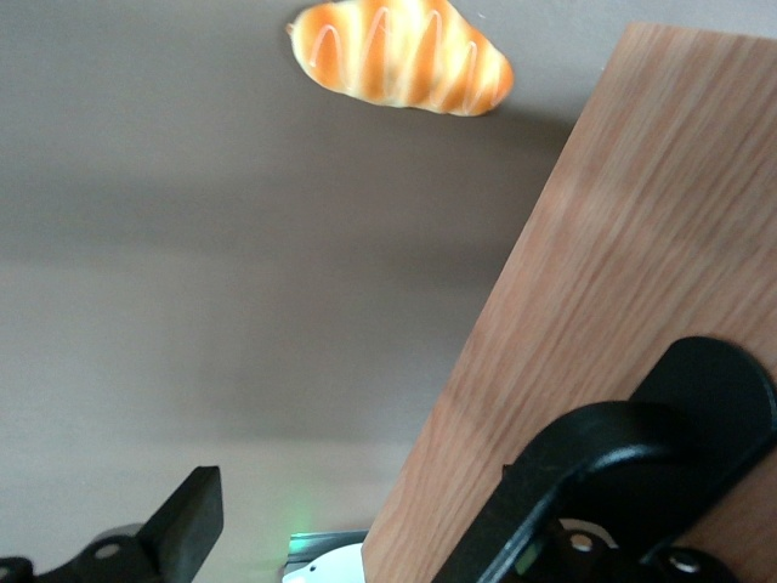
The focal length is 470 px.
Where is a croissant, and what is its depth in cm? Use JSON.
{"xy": [397, 54], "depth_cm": 25.5}
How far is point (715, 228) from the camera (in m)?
0.114
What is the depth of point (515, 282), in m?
0.180
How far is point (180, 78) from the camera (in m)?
0.271
